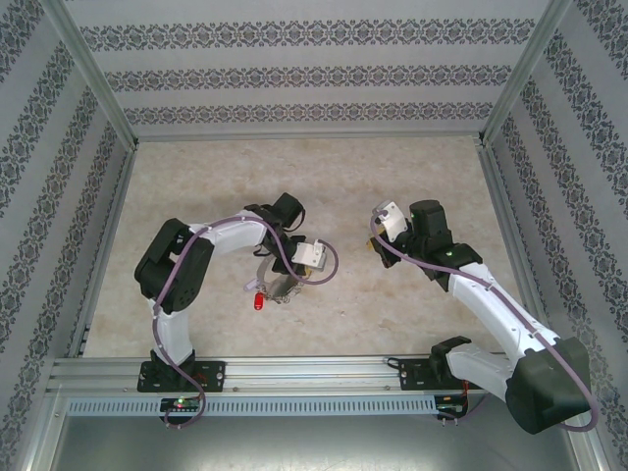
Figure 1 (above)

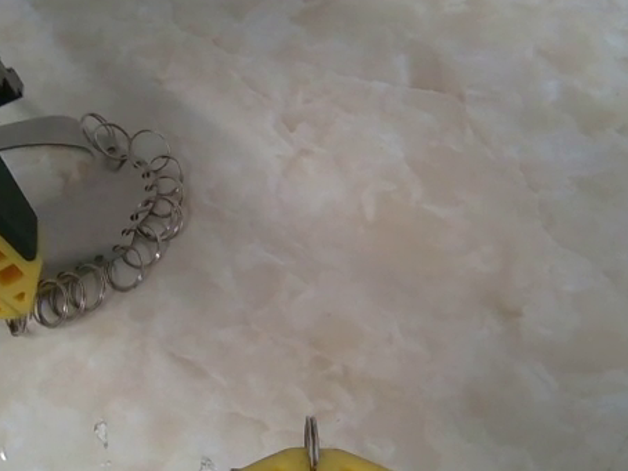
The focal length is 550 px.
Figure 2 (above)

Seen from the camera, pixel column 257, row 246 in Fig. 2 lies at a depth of 27.5 centimeters.
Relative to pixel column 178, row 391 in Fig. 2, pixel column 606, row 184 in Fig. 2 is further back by 4.5 centimeters.
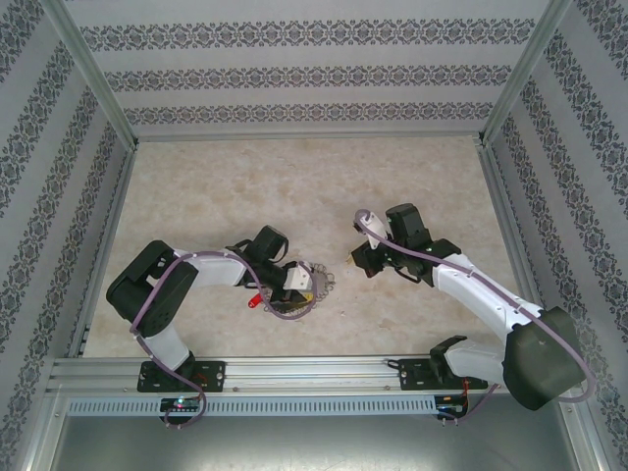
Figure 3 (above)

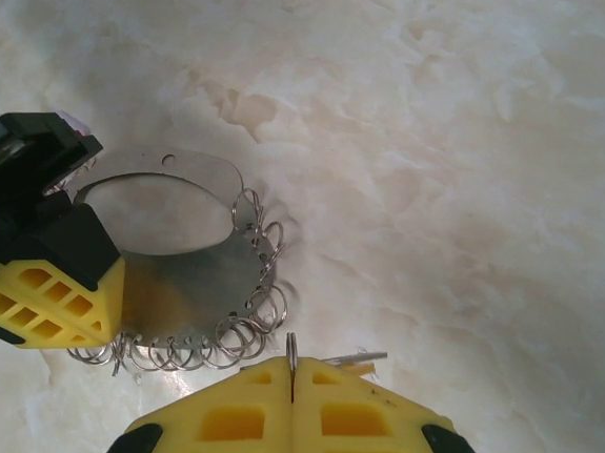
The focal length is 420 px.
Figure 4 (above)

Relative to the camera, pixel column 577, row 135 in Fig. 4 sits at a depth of 20.3 centimeters.
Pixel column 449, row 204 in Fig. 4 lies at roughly 20.9 centimeters from the camera.
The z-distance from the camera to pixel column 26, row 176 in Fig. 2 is 29.8 centimeters.
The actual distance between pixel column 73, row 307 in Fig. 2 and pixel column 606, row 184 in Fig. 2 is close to 27.8 centimeters.
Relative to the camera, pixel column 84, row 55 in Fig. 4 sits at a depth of 30.7 centimeters.
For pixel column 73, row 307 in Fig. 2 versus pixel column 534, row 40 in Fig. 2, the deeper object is pixel column 534, row 40 in Fig. 2.
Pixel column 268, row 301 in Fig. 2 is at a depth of 26.1 centimeters.
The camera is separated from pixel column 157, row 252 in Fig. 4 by 24.3 centimeters.
